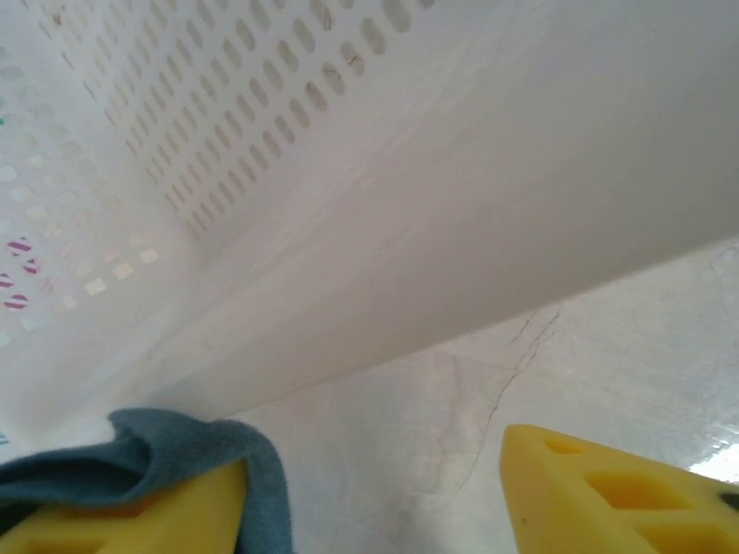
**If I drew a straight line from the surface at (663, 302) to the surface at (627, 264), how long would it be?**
1.5 centimetres

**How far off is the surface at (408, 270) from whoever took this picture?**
17.0 centimetres

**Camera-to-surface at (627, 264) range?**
13.1 centimetres

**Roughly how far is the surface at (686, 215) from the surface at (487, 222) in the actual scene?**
5.3 centimetres

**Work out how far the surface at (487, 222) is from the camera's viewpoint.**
14.5 centimetres

